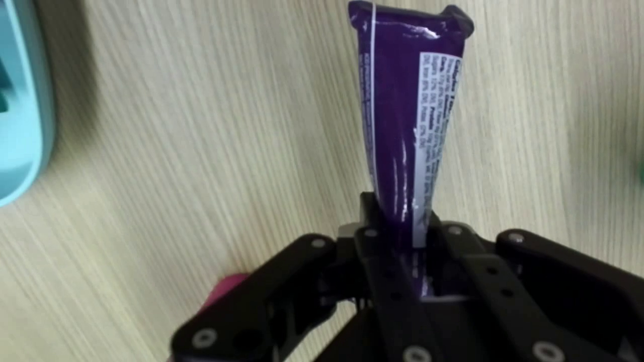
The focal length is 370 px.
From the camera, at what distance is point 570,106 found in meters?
0.211

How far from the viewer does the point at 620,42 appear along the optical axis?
0.646 feet

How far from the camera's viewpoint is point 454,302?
0.315ft

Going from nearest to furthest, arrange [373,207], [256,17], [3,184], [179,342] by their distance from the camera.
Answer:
[179,342], [373,207], [256,17], [3,184]

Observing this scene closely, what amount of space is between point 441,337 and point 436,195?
0.164 metres

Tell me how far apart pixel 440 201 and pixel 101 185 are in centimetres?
22.5

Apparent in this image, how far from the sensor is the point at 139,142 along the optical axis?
233mm

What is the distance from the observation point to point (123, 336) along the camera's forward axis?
0.302 meters

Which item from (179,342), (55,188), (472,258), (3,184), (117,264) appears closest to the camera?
(179,342)

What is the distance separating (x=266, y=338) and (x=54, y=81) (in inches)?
8.67

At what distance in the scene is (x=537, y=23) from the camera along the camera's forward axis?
0.195 m

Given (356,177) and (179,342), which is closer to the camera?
(179,342)

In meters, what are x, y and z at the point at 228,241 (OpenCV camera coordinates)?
(-0.068, 0.042, 0.259)

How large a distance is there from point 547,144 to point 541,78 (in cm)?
4.0

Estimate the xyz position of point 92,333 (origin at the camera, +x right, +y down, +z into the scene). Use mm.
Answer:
(-190, 125, 303)

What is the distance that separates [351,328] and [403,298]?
0.047 ft

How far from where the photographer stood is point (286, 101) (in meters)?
0.218

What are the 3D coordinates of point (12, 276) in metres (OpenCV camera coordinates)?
(-0.239, 0.073, 0.284)

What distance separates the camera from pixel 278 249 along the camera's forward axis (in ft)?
0.852

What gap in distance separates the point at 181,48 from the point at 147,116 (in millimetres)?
48

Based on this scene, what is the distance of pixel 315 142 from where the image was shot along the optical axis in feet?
0.745

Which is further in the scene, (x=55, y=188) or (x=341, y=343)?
(x=55, y=188)
